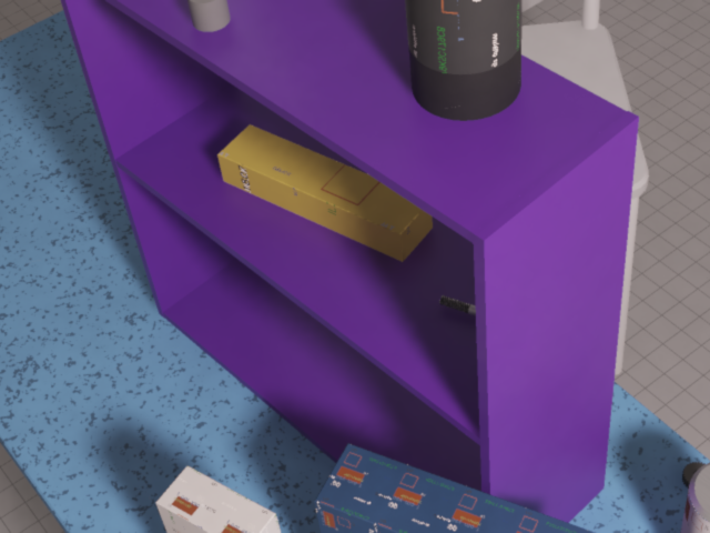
Can you tell if the box at (324, 192) is closer to the camera than the spot at (708, 403)?
A: Yes B: No
A
Which is farther away in this picture, the spot at (296, 302) or the spot at (63, 245)?
A: the spot at (296, 302) B: the spot at (63, 245)
B
Tell me how far into the scene the spot at (444, 36) sits, measured from the camera.
A: 32.3 in B: 19.3 in C: 90.2 in D: 54.0 in
A
The spot at (77, 89) is less than 40 in from camera, true?
A: No B: Yes
A
Find the depth of the spot at (687, 448).
A: 84.8 in B: 47.6 in
B
Along the viewing direction, how far away is the spot at (277, 86)?
A: 9.0 in B: 35.9 in C: 17.9 in D: 71.9 in
B
Give me the direct distance from the spot at (687, 448) to the box at (324, 192).
A: 35.0 in B: 16.7 in
B
